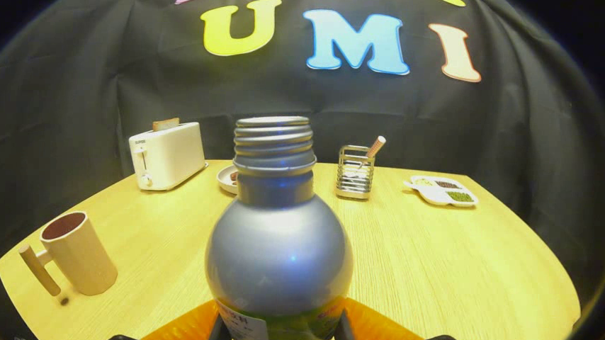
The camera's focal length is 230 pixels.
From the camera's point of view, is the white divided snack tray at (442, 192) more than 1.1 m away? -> No.
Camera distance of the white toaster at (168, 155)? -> The white toaster at (168, 155) sits 50.8 cm from the camera.
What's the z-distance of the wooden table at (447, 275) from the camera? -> Looking through the camera, the wooden table at (447, 275) is about 22.2 cm away.
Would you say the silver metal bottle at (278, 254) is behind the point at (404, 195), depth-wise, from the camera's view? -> No.
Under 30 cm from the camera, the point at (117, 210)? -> No.
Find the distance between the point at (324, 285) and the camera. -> The point at (324, 285) is at a depth of 7.3 cm.
